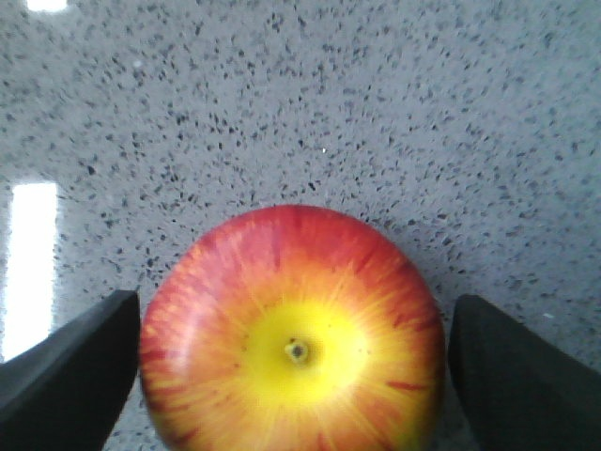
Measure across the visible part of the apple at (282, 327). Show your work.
Real span: about 6.5 cm
Endpoints: (142, 327), (441, 327)
Span in the image = 441 - 142 = 299 px
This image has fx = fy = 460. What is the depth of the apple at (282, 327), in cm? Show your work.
Depth = focal length * real span / span in the image = 460 * 6.5 / 299 = 10.0 cm
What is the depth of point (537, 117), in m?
0.172
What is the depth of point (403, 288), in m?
0.100
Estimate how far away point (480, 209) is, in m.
0.164
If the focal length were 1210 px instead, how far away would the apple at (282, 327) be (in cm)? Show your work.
Depth = focal length * real span / span in the image = 1210 * 6.5 / 299 = 26.3 cm
